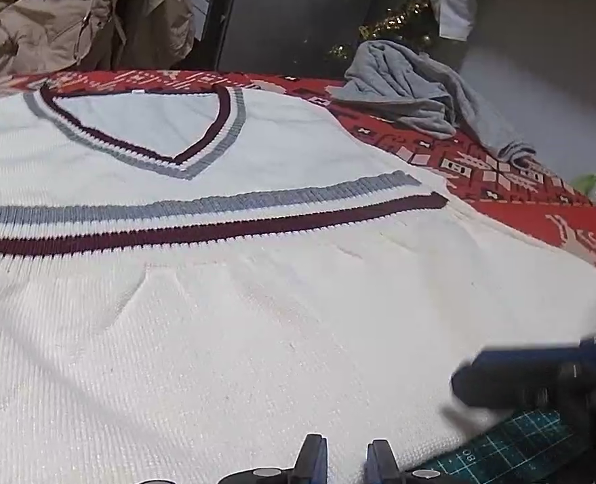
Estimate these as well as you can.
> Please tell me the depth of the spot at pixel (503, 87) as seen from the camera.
~1315 mm
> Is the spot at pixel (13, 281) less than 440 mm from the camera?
yep
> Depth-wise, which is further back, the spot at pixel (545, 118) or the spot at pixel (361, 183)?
the spot at pixel (545, 118)
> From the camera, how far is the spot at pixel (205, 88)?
~506 mm
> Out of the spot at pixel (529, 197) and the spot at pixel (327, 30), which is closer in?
the spot at pixel (529, 197)
